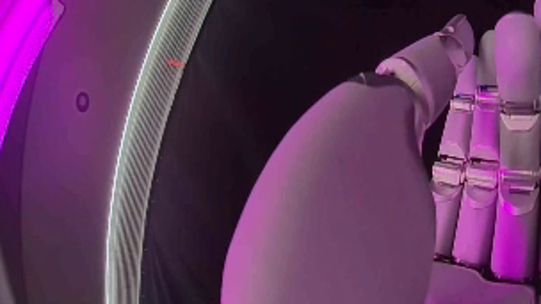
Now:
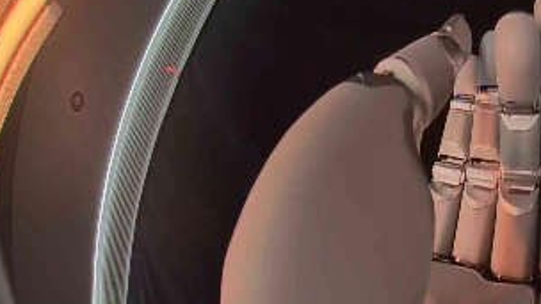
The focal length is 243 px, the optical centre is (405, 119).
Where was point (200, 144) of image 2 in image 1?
[207, 135]
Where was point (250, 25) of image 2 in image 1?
[252, 13]
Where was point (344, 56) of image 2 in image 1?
[349, 36]
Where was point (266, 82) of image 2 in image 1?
[270, 68]
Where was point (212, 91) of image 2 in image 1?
[217, 81]
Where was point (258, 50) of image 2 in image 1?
[262, 37]
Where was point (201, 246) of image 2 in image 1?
[212, 235]
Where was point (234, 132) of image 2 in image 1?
[240, 119]
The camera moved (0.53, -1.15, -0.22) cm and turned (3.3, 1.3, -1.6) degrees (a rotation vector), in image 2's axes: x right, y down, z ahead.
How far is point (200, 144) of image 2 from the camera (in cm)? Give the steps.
Same point in image 1: (207, 135)
Lens distortion: too large to triangulate
Estimated depth ~ 85.8 cm
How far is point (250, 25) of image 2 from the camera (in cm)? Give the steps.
Same point in image 1: (252, 13)
Lens distortion: too large to triangulate
Estimated depth ~ 99.3 cm
